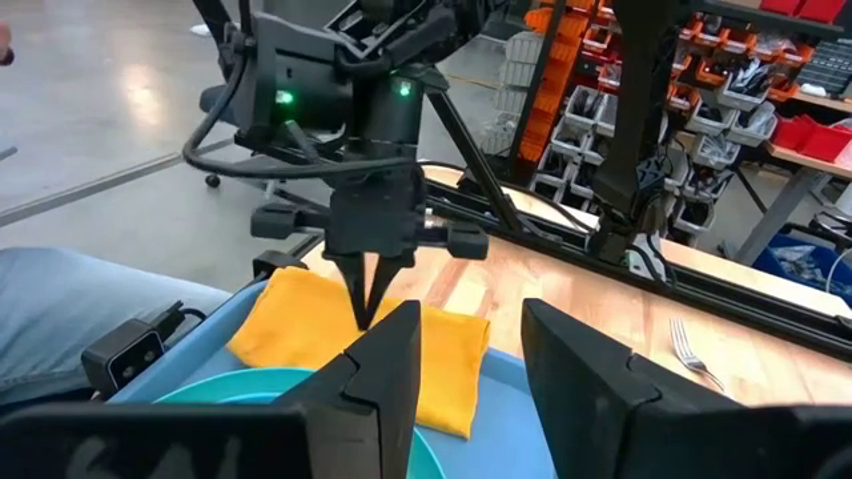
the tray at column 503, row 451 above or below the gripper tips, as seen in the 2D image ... below
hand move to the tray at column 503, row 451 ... right by 5.3 cm, then down by 23.6 cm, then forward by 18.0 cm
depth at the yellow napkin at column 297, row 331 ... 41.2 cm
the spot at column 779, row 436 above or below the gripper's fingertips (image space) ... below
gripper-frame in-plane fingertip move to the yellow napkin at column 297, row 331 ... left by 13.6 cm, then down by 16.9 cm
